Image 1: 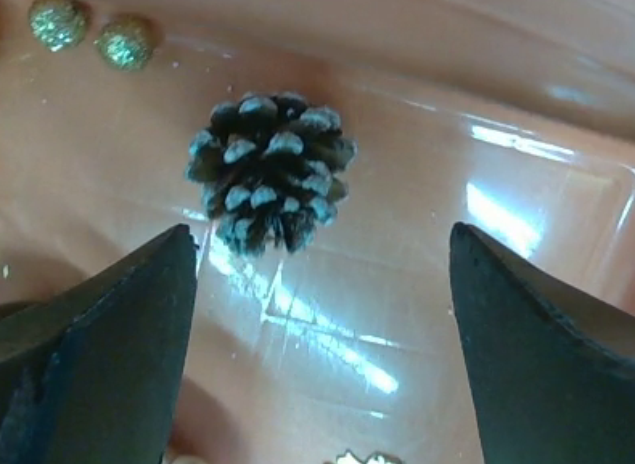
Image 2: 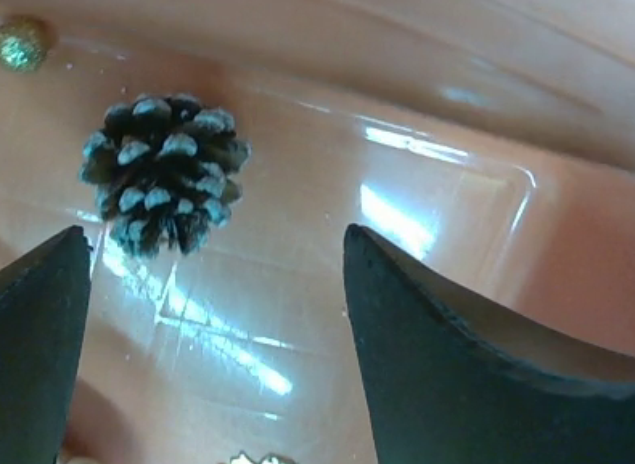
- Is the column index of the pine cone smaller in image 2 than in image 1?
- Yes.
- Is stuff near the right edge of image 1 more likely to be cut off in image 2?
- No.
